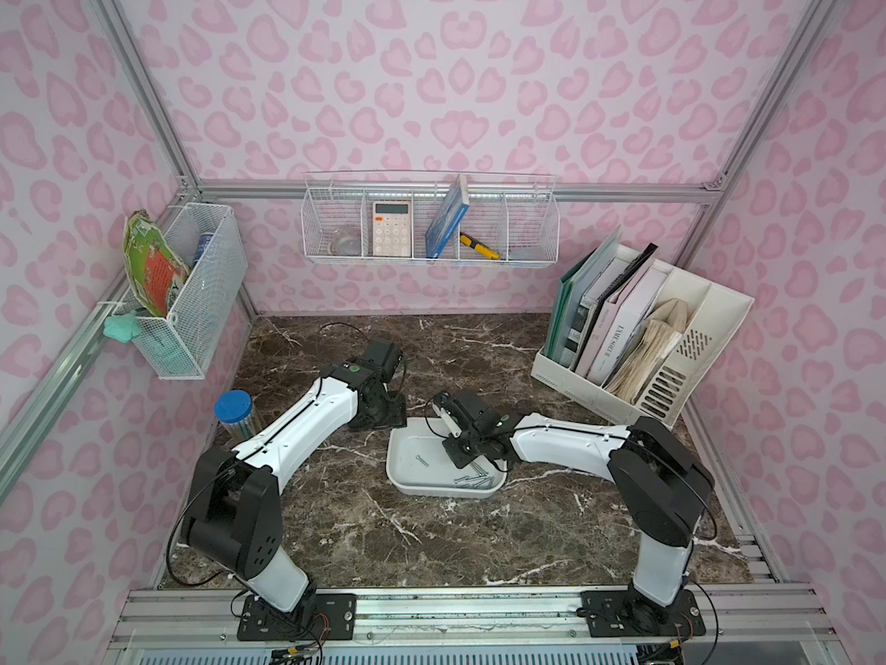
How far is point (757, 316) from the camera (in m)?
0.893
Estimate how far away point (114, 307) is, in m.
0.702
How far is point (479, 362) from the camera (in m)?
1.119
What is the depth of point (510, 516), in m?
0.864
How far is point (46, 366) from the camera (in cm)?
61.7
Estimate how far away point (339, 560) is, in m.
0.813
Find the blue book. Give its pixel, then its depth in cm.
(457, 202), 88.3 cm
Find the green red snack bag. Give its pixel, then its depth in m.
(154, 267), 0.768 m
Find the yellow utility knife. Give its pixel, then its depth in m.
(466, 240), 1.006 m
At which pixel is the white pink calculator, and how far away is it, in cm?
(391, 220), 96.6 cm
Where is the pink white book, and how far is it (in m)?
(631, 300), 0.889 m
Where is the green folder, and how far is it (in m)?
(573, 286), 0.845 m
